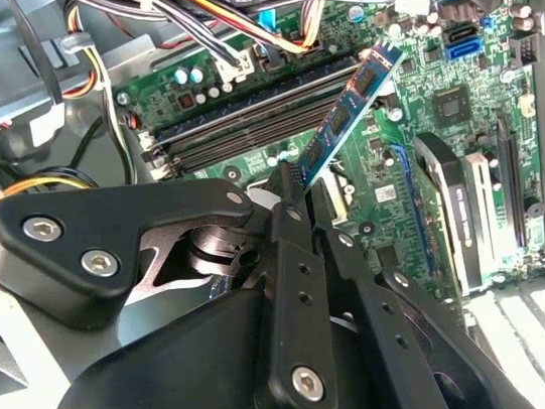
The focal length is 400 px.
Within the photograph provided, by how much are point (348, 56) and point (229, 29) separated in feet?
0.23

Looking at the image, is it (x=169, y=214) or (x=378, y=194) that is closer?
(x=169, y=214)

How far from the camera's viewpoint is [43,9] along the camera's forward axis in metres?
0.20

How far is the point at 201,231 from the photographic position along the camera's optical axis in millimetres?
112

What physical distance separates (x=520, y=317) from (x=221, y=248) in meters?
0.27

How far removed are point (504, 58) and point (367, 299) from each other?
0.687 feet

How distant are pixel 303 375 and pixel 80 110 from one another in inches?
10.41

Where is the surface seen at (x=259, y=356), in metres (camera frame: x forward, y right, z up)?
(0.072, -0.002, -0.028)

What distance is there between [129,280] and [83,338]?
0.043ft

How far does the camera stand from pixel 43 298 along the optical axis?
0.228 feet

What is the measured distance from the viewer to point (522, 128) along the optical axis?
25.4 cm

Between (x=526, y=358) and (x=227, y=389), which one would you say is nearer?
(x=227, y=389)

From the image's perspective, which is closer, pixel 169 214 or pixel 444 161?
pixel 169 214

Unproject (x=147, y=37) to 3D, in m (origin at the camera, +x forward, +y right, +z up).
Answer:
(0.243, -0.076, 0.101)

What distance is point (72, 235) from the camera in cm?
7.5

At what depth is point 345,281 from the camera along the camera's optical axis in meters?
0.11

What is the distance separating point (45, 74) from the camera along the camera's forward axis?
185mm

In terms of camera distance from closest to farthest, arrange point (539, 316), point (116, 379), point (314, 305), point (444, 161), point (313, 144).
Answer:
1. point (116, 379)
2. point (314, 305)
3. point (313, 144)
4. point (444, 161)
5. point (539, 316)

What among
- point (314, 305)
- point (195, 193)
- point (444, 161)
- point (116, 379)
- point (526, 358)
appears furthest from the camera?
point (526, 358)

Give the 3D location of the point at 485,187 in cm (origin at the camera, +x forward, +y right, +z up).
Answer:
(26.0, 13.8, 1.1)

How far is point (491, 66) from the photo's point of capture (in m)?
0.24

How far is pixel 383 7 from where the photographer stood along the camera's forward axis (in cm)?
22.6
